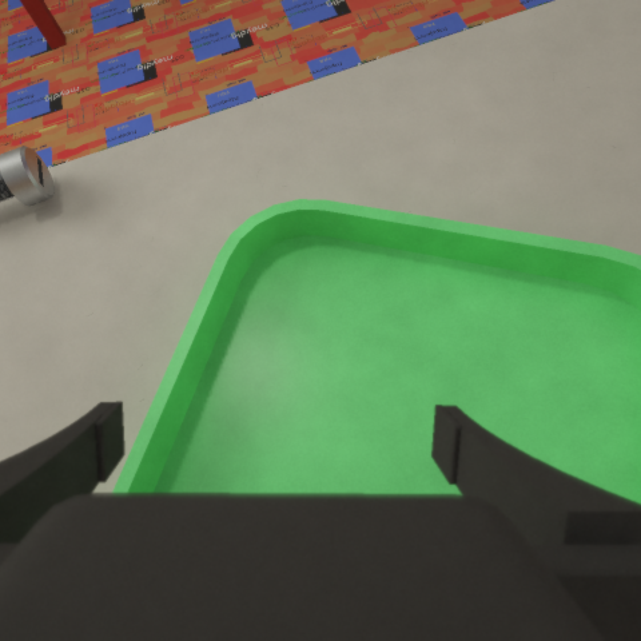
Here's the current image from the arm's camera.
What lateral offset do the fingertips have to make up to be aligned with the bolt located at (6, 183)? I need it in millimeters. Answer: I'd say 148 mm to the left.
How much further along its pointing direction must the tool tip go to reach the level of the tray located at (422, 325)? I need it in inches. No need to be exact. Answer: 4 in in the pointing direction.
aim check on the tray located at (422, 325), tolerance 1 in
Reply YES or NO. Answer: NO
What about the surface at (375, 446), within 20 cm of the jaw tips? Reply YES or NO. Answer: YES
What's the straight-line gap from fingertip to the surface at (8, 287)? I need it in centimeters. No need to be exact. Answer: About 22 cm straight-line.
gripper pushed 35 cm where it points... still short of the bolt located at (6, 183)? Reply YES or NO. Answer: NO
